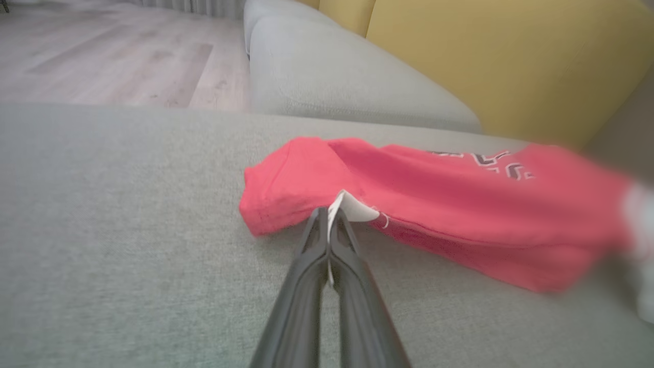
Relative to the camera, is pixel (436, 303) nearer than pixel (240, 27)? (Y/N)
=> Y
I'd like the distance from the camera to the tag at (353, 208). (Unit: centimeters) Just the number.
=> 12.5
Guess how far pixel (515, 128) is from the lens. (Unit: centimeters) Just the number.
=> 61.8
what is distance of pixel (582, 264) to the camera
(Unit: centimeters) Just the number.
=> 15.2
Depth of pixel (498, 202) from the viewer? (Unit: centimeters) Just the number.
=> 17.0
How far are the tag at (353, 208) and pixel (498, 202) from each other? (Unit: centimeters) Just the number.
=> 11.5
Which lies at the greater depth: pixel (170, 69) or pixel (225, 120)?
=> pixel (170, 69)
